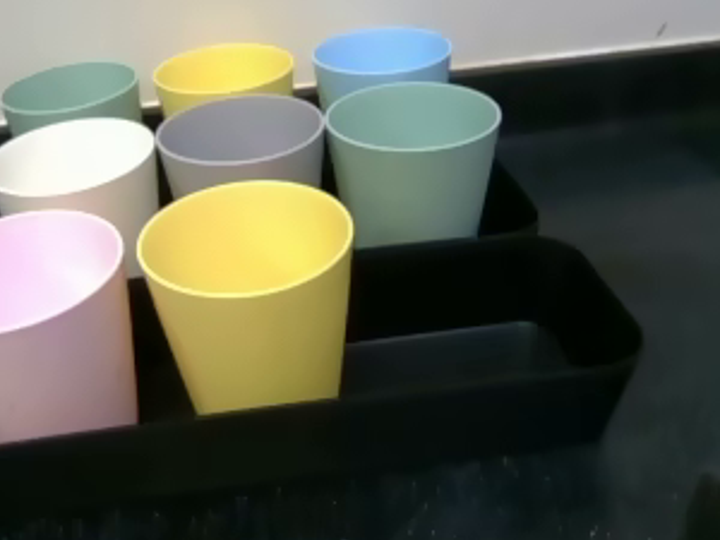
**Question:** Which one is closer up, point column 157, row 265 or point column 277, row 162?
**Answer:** point column 157, row 265

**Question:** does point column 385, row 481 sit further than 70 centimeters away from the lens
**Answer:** no

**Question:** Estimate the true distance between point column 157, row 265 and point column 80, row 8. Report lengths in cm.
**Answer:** about 24.9 centimeters

